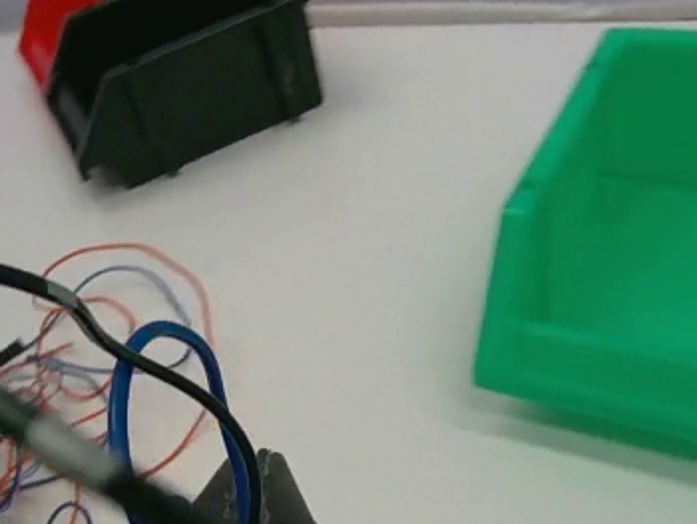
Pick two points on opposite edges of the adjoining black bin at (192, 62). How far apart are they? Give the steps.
Real size ≈ 17.7 cm
Edge pixels: (59, 121), (304, 15)
Size in pixels = sqrt((304 - 59)^2 + (121 - 15)^2) = 267 px
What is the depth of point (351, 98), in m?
0.521
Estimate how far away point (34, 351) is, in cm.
41.5
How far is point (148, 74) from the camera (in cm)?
45.5
